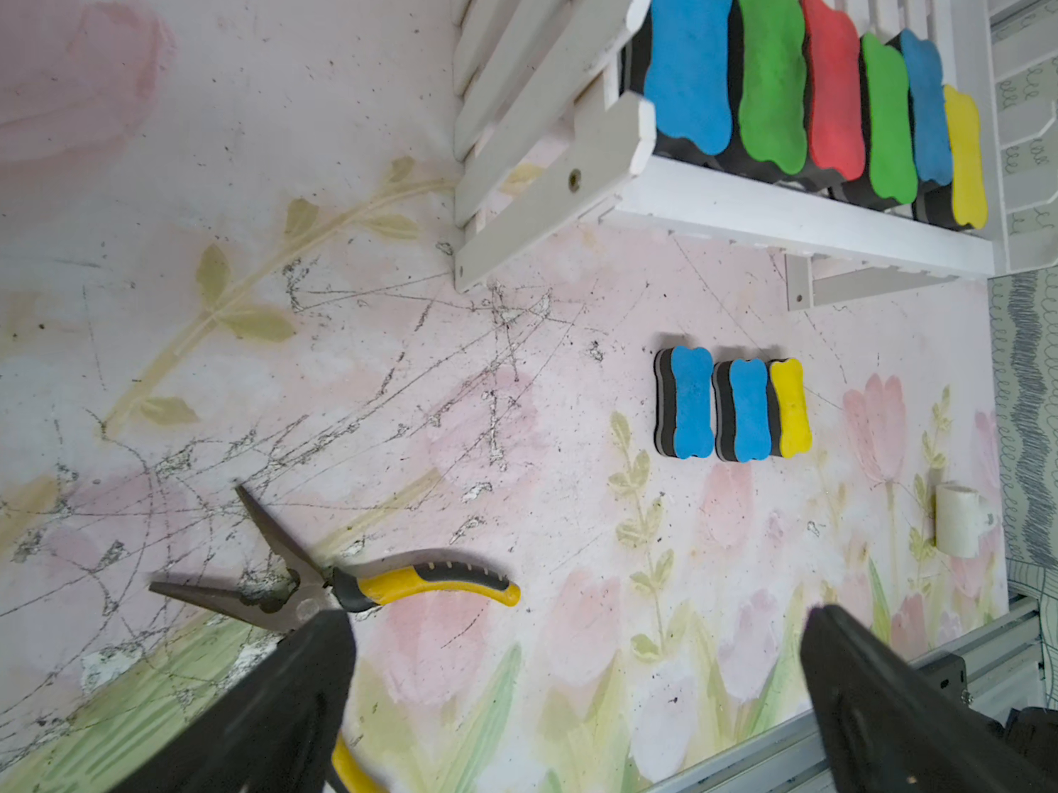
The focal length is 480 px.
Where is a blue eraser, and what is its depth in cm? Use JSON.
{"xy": [684, 436], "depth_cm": 32.1}
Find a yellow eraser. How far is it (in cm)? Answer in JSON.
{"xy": [788, 418], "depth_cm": 37.0}
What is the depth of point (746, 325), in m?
0.384
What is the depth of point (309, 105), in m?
0.241
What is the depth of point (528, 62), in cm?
19.5
